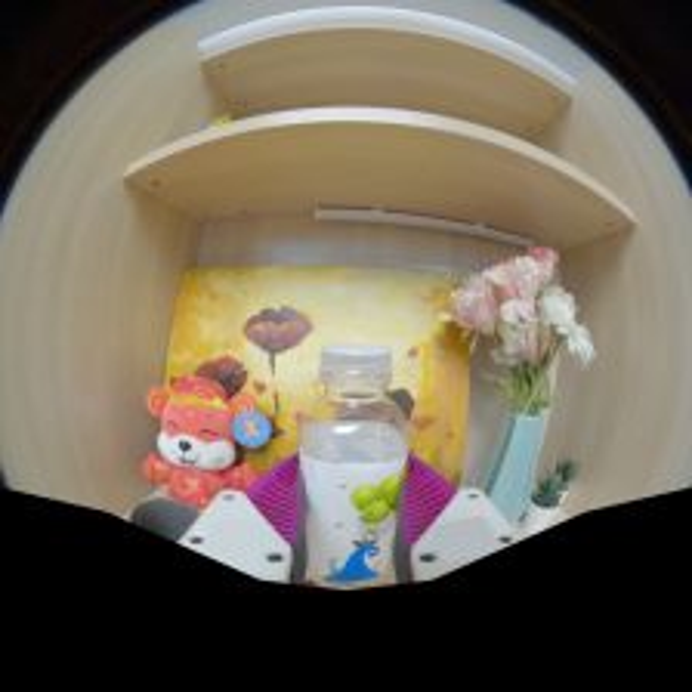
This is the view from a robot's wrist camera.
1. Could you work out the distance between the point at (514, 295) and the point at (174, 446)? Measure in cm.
It comes to 43 cm.
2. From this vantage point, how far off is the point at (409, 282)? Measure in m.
Maybe 0.40 m.
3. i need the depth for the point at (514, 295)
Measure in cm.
Estimated at 25 cm.
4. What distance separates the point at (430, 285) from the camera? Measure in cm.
It's about 40 cm away.
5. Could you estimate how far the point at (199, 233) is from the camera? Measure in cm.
About 45 cm.
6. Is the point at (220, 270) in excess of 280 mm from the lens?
yep
